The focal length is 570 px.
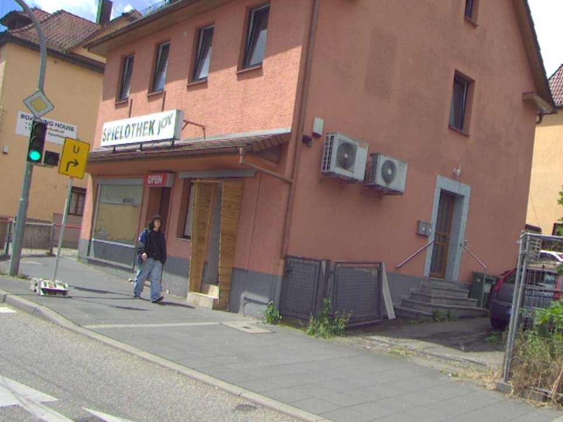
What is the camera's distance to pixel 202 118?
13667 millimetres

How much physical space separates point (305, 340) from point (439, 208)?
602 centimetres

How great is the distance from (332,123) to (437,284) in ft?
15.7

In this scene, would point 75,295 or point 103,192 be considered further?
point 103,192

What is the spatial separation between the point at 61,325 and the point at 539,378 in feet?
21.1

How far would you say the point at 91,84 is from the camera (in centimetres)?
3026

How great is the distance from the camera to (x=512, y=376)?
6.64m

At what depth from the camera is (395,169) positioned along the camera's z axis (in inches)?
462

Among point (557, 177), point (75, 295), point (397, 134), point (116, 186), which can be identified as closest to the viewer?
point (75, 295)

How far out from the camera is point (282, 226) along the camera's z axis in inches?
425

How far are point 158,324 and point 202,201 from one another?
3825 mm

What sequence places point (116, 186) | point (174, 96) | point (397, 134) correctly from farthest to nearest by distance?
point (116, 186) → point (174, 96) → point (397, 134)

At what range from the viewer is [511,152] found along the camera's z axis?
1539cm

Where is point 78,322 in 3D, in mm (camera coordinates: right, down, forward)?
(-2830, 1550, 8658)

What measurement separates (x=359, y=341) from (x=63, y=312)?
14.9 ft

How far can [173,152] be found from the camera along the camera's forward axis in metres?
12.4

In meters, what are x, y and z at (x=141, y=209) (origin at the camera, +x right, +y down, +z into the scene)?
(-3.48, -0.02, 15.43)

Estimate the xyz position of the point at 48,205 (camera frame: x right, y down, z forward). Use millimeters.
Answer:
(-10700, -194, 29185)

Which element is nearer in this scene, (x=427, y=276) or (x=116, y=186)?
(x=427, y=276)

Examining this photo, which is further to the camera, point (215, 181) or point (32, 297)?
point (215, 181)

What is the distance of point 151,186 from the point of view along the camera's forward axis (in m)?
14.9

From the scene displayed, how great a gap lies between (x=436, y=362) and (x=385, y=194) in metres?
4.64

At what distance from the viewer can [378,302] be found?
11.3 m
